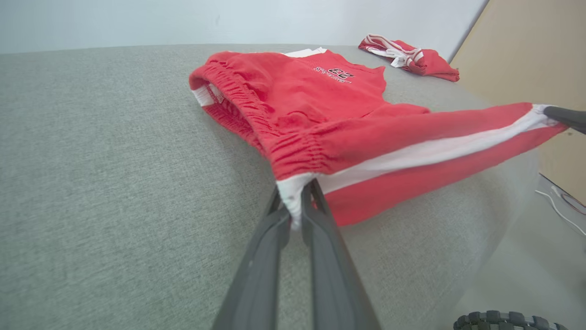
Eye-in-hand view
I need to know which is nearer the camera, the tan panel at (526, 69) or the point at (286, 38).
The closer one is the point at (286, 38).
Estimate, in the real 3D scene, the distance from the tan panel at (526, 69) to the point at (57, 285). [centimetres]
It's about 159.5 centimetres.
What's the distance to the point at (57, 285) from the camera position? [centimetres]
Around 11.0 centimetres.
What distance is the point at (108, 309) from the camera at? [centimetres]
Roughly 11.0 centimetres from the viewpoint.
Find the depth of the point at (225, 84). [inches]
Roughly 7.1 inches from the viewpoint.
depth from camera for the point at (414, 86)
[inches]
Its depth is about 16.5 inches.
